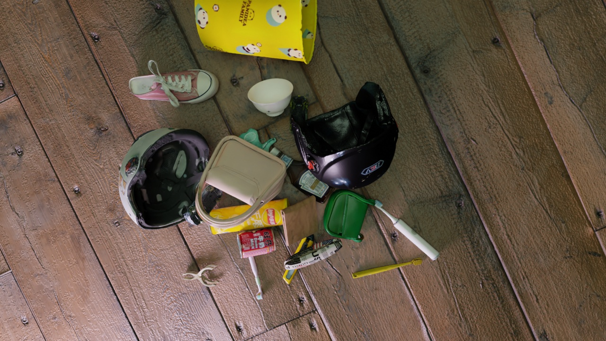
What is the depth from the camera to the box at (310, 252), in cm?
113.6
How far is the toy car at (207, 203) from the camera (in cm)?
112.8
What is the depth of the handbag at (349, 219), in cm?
114.3
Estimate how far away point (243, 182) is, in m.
1.028
